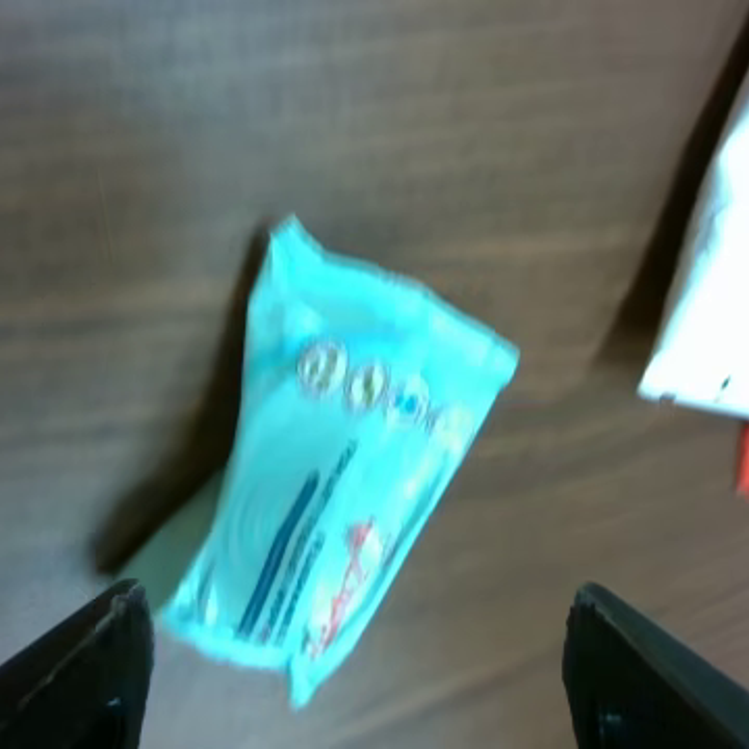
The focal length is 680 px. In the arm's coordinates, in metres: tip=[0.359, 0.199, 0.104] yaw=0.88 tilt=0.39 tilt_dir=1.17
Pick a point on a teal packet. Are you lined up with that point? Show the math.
Teal packet: pixel (377, 373)
Going straight down, the gripper lands at: (232, 410)
Offset right in the picture: about 0.034 m
Offset up in the picture: about 0.009 m
Picture right, in the arm's axes = (cos(yaw), sin(yaw)) = (cos(0.88), sin(0.88)) = (0.637, 0.771)
Picture up, in the arm's axes = (-sin(yaw), cos(yaw)) = (-0.771, 0.637)
Move = offset right * picture right + offset up * picture up = 0.034 * (0.637, 0.771) + 0.009 * (-0.771, 0.637) = (0.015, 0.032) m
Target = tip + move = (0.359, 0.199) + (0.015, 0.032) = (0.374, 0.231) m
Length of the move = sqrt(0.015^2 + 0.032^2) = 0.035 m
Lined up (within 0.02 m)? 0.035 >= 0.02, so no
